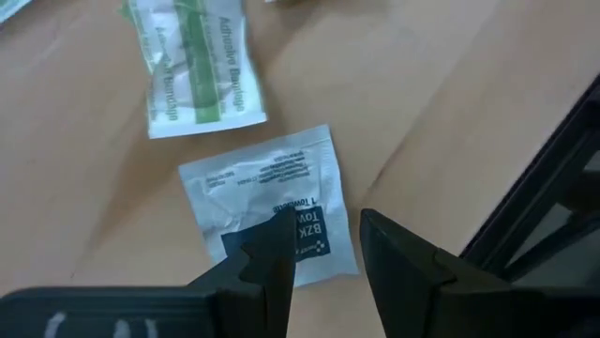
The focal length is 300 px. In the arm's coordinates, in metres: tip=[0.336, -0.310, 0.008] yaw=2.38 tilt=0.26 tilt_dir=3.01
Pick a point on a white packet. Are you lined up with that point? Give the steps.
White packet: pixel (204, 99)
Spot straight below the gripper: (328, 222)
Gap right in the picture: about -0.041 m
Gap up in the picture: about 0.043 m
Picture right, in the arm's axes = (cos(yaw), sin(yaw)) = (cos(2.38), sin(2.38)) = (-0.724, 0.690)
Picture up, in the arm's axes = (-sin(yaw), cos(yaw)) = (-0.690, -0.724)
Move = gap right * picture right + gap up * picture up = -0.041 * (-0.724, 0.690) + 0.043 * (-0.690, -0.724) = (0.000, -0.059) m
Target = tip + move = (0.336, -0.310) + (0.000, -0.059) = (0.336, -0.369) m
Length of the move = sqrt(0.000^2 + (-0.059)^2) = 0.059 m
Lined up (within 0.02 m)? 0.059 >= 0.02, so no
